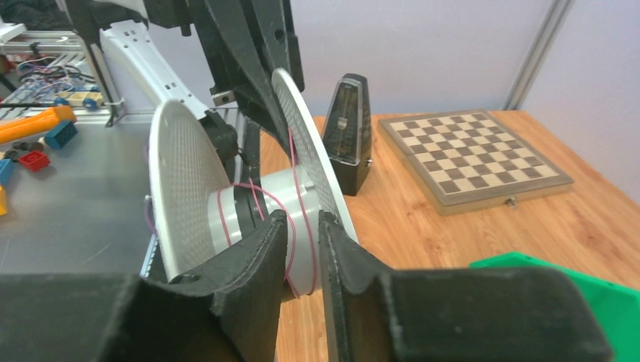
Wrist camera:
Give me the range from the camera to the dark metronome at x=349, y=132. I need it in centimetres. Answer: 53.9cm
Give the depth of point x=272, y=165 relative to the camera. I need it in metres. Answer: 0.651m
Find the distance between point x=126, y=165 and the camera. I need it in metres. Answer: 0.626m
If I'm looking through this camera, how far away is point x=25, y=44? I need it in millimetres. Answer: 1019mm
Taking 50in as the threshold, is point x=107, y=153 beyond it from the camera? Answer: nope
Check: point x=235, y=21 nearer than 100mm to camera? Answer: nope
